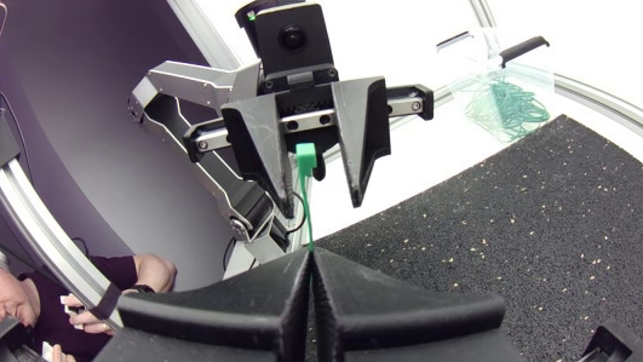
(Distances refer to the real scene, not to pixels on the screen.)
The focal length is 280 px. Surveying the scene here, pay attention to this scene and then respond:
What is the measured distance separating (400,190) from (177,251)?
1.390 meters

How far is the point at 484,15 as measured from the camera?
59.0cm

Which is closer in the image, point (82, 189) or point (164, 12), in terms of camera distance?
point (82, 189)

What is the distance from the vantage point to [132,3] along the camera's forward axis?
1713 millimetres

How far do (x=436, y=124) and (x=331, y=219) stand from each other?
1.200 feet

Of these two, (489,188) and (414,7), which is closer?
(489,188)

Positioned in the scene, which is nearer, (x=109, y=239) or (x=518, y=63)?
(x=518, y=63)

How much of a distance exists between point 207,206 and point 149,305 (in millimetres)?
1962

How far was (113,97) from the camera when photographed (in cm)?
134.7

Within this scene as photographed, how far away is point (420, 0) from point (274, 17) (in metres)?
0.655

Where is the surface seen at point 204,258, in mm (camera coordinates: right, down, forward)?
(-742, 493, 1588)

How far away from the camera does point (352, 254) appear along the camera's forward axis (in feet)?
1.414

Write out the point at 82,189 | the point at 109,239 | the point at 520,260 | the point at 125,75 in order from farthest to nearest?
the point at 125,75, the point at 109,239, the point at 82,189, the point at 520,260

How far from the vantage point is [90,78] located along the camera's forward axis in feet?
3.869

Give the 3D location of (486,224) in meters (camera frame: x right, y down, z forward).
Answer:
(0.225, 0.059, 0.325)

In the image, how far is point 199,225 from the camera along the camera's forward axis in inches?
65.95

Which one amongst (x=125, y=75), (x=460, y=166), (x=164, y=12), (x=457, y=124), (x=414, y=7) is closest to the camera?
(x=460, y=166)

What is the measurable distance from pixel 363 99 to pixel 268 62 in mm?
106

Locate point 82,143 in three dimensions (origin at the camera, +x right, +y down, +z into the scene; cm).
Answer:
(-127.7, -20.3, 105.5)

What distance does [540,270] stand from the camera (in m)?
0.223

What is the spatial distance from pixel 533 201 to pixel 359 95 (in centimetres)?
31.6

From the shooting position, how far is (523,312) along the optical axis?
0.661ft

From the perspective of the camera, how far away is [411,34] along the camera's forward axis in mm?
674
